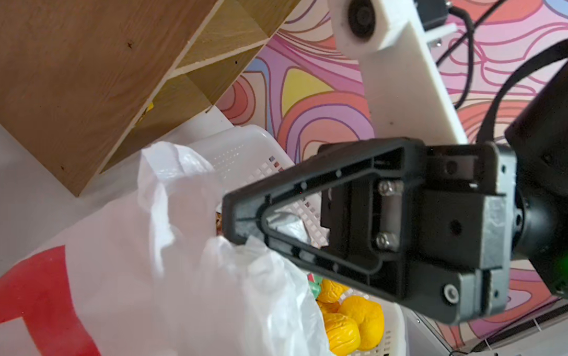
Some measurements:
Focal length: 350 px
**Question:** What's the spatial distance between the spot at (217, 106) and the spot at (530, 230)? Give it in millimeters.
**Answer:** 645 mm

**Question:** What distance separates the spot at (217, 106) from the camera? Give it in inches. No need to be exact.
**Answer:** 29 in

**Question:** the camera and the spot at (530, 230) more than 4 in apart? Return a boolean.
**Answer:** true

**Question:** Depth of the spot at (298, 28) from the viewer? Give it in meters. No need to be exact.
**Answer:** 0.65 m

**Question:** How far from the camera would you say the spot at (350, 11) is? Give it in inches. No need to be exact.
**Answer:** 6 in

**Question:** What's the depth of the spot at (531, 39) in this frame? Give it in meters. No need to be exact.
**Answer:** 0.56 m

